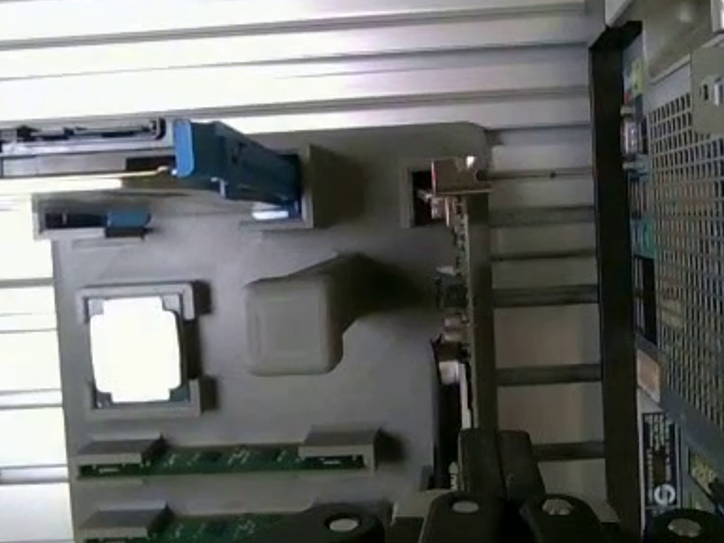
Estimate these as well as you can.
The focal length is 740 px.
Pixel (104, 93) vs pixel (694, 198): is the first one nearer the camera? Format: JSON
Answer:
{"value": false}
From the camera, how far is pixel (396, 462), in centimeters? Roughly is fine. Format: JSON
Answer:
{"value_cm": 37}
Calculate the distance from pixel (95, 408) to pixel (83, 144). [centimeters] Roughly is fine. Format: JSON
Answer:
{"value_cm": 19}
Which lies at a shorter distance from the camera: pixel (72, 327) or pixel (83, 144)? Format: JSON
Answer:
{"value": "pixel (83, 144)"}
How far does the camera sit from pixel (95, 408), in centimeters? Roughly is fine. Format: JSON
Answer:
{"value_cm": 38}
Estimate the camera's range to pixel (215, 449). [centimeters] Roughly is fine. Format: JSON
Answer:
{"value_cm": 38}
